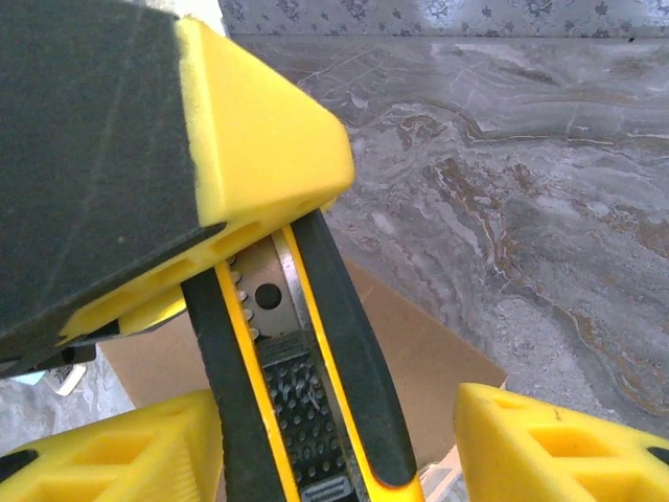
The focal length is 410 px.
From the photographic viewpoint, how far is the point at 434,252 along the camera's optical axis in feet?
1.241

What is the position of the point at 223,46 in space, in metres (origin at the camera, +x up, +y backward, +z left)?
(0.035, -0.068, 0.019)

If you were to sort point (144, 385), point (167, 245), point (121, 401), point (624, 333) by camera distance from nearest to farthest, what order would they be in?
point (167, 245) < point (144, 385) < point (624, 333) < point (121, 401)

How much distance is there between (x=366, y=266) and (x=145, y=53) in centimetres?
34.2

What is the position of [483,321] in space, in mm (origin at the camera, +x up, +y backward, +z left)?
(-58, -335, -121)

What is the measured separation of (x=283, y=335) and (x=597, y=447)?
5.8 centimetres

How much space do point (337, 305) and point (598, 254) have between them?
32.2cm

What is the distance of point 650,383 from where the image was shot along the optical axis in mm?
277

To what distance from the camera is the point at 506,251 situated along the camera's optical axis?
13.93 inches

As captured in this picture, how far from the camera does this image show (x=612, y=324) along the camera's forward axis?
30.0 centimetres

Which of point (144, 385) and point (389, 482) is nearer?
point (389, 482)

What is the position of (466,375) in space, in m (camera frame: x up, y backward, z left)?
(-0.052, -0.170, -0.055)

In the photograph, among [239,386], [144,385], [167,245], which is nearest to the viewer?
[167,245]

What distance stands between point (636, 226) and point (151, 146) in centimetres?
37.7

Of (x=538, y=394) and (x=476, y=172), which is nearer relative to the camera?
(x=538, y=394)

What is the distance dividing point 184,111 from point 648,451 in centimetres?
8.9

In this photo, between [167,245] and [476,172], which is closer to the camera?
[167,245]

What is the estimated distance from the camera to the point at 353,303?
8.3cm

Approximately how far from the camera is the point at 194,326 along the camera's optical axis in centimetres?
8.4

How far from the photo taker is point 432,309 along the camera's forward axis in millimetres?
355

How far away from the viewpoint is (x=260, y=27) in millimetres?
663

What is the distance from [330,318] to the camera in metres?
0.082

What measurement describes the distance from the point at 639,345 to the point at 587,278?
58 mm
